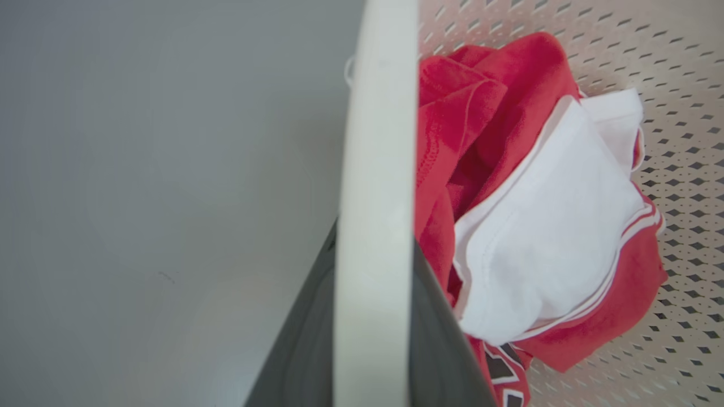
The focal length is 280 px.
(1) What's the z-distance of the spot at (131, 57) from the camera? Roughly is fine.
Solution: roughly 279 millimeters
(2) Find the distance between the spot at (233, 163) and the camera. Roughly is fine.
Solution: roughly 285 millimeters
(3) Next: depth of the spot at (55, 231) minus depth of the spot at (539, 180). Roughly is fine.
Solution: roughly 118 millimeters
(4) How far into the scene is the spot at (114, 80), counting from the camera? Roughly is fine.
Solution: roughly 273 millimeters
(5) In terms of distance to the camera, which is greater: the spot at (110, 391) or the spot at (529, 120)?
Solution: the spot at (110, 391)
